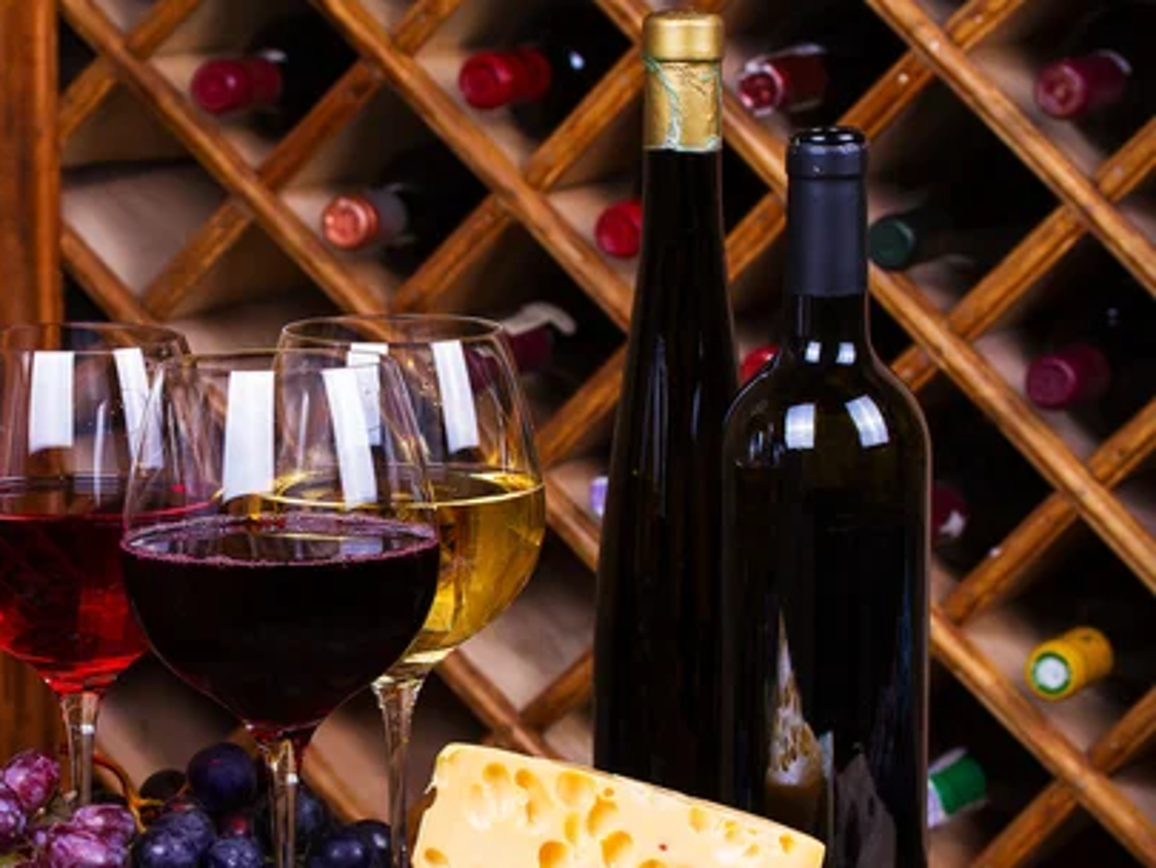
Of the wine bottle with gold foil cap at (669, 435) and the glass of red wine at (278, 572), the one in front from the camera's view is the glass of red wine.
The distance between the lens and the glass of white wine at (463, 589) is 128.2 cm.
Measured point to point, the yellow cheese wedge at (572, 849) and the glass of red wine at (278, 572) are 13.7 cm apart.
